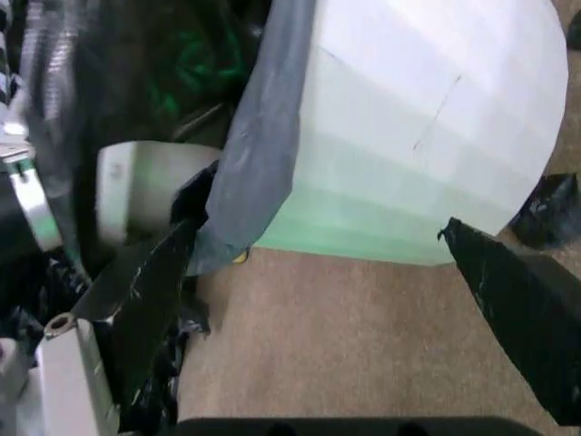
Depth of pixel (x=401, y=343) minus depth of the bin at (x=427, y=136), in centimeters? Number only.

22.0

What is the depth value of pixel (x=448, y=136), in centimeters? Number only.

14.7

Compare the depth of pixel (x=503, y=153) and pixel (x=132, y=345). Which is farther?

pixel (x=503, y=153)

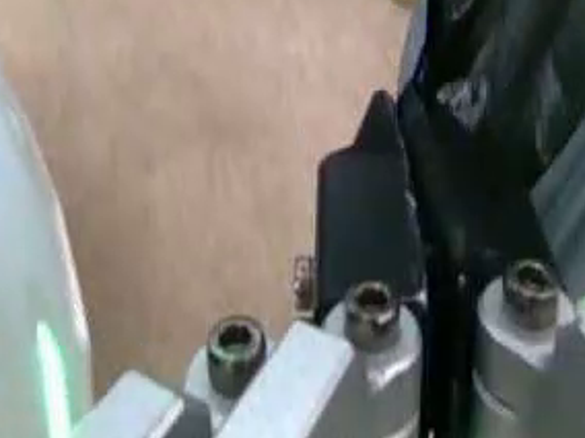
What is the depth value of pixel (x=167, y=130), in centimeters? Number only.

50.2

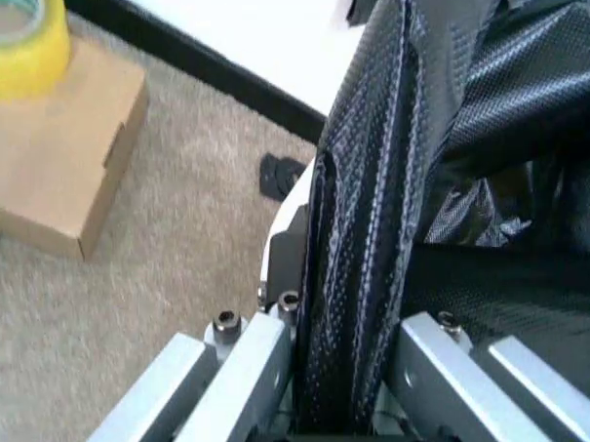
What is the depth value of pixel (x=83, y=64), in centimeters? Number only.

35.8

